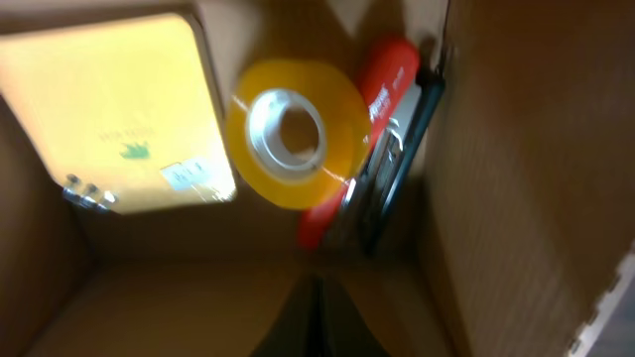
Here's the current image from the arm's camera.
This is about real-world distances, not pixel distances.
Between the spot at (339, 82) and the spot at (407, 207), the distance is 3.3 in.
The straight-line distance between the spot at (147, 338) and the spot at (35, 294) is 2.2 in.
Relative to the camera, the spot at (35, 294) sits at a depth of 5.7 in.
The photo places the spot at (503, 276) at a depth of 3.9 in.
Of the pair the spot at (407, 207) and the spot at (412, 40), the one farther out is the spot at (407, 207).
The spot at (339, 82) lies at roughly 4.5 in from the camera.
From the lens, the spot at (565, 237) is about 3.0 in away.
